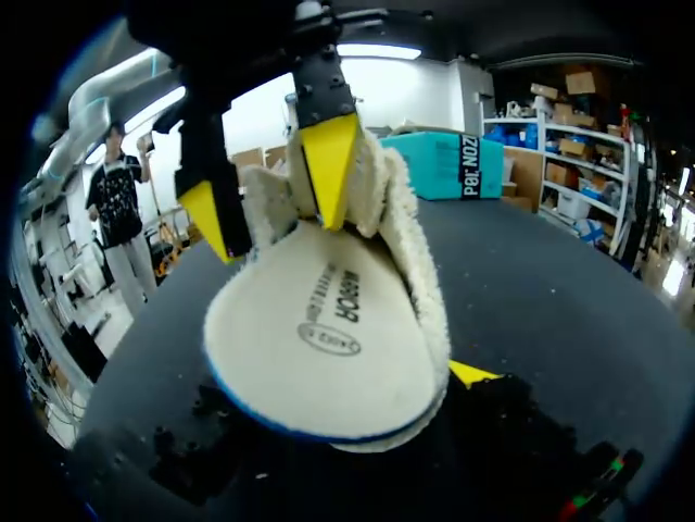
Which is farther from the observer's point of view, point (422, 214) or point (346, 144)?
point (422, 214)

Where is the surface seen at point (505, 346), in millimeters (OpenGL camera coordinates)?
(90, -43, -119)

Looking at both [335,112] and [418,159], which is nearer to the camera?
[335,112]

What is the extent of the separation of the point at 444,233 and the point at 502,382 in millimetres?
245

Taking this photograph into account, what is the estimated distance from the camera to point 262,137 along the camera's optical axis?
8.079ft

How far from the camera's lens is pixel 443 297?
0.17 metres

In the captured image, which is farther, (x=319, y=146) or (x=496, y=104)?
(x=496, y=104)

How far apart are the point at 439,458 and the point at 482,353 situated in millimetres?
69

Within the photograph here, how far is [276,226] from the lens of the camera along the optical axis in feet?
0.36

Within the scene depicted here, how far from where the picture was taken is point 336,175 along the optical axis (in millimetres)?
68

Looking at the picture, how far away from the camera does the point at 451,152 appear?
391 mm

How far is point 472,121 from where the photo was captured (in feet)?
9.22

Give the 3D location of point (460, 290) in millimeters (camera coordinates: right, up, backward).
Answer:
(79, -10, -172)

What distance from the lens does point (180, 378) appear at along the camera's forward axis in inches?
4.22

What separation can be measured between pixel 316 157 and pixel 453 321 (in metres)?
0.13

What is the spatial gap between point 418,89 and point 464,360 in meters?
3.95

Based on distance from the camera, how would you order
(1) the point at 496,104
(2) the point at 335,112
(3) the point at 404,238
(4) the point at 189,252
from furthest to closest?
(1) the point at 496,104 → (4) the point at 189,252 → (3) the point at 404,238 → (2) the point at 335,112

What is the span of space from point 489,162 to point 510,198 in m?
1.57

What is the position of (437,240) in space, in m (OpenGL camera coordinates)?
(0.090, 0.045, -0.262)

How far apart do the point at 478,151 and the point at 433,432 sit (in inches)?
20.51

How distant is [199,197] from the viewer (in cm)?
7.4

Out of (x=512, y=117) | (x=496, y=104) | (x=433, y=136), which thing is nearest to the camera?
(x=433, y=136)

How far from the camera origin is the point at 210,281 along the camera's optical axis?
22.1 cm
